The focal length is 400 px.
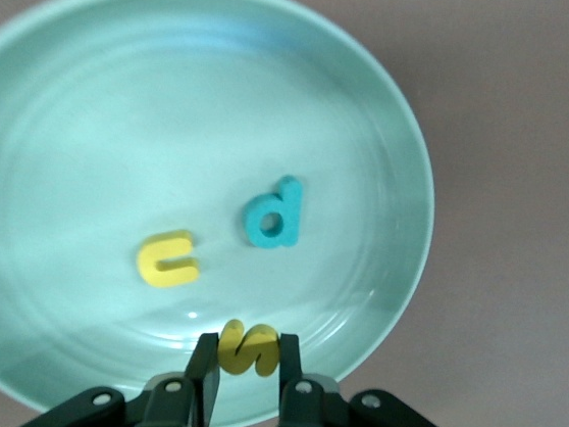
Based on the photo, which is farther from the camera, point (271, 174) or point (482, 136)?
point (482, 136)

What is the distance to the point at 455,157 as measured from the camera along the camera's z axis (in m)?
0.193

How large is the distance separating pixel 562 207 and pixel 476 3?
0.417 feet

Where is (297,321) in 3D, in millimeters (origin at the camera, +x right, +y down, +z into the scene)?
(6, 55, 203)

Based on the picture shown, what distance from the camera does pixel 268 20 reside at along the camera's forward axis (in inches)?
5.15

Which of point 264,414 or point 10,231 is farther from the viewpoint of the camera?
point 264,414

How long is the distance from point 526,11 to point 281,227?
0.461ft

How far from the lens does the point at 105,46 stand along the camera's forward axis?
130mm

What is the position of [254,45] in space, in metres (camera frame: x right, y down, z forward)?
(-0.011, -0.060, 0.141)

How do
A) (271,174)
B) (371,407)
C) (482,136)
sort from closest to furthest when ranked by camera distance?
1. (371,407)
2. (271,174)
3. (482,136)

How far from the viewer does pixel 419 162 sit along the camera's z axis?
16.0 centimetres

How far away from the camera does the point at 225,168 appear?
0.164 meters

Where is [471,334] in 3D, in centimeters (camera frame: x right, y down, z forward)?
(11.8, 7.6, 24.9)

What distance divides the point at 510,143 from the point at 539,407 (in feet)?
0.742

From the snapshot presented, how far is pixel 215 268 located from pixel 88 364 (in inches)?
2.99

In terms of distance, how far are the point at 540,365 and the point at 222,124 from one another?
27.9cm

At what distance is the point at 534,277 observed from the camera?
24.0 cm

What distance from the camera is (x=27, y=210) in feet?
0.492

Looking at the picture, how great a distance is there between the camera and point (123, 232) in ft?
0.540

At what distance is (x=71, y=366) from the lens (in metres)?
0.178

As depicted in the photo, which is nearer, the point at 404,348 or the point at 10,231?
the point at 10,231

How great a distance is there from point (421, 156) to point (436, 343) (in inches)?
5.57

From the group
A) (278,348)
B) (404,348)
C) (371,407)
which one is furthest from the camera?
(404,348)
